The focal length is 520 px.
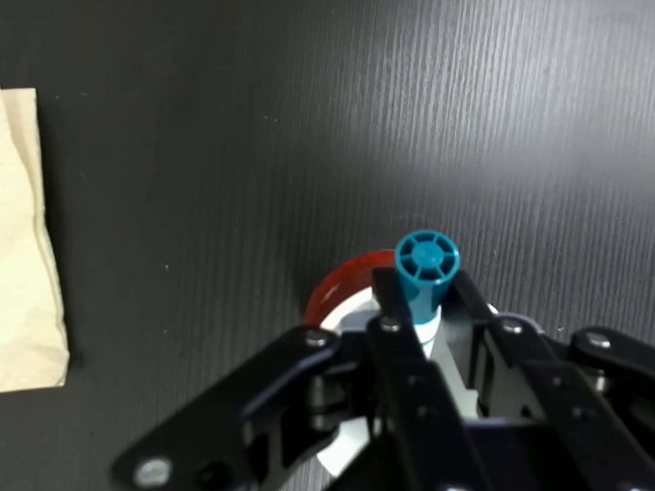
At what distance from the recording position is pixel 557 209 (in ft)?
0.96

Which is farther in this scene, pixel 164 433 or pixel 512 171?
pixel 512 171

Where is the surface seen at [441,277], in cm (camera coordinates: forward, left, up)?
(15.2, -3.3, -0.9)

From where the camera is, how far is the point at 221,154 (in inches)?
11.14

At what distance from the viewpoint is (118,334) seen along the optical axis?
0.29m

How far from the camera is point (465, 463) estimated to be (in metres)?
0.08

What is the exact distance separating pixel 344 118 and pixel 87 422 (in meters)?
0.23

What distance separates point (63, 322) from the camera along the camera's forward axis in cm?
29.3

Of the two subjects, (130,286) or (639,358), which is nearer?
(639,358)

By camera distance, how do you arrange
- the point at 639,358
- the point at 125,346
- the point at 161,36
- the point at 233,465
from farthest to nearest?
the point at 125,346 → the point at 161,36 → the point at 639,358 → the point at 233,465

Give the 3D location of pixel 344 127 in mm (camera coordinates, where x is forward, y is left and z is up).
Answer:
(283, -9, 65)

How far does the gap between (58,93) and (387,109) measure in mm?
176

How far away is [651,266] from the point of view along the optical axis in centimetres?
29.7

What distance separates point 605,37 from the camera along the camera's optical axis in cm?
28.0

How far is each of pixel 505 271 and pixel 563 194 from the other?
5.3cm

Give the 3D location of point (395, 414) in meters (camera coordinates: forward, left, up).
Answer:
(0.089, -0.012, -0.029)

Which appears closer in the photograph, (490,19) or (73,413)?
(490,19)

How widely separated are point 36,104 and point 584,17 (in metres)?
0.30

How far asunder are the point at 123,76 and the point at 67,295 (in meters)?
0.12

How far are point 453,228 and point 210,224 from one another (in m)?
0.14

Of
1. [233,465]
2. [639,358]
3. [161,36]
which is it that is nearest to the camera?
[233,465]

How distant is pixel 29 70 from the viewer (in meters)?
0.28

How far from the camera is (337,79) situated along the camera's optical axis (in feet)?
0.92
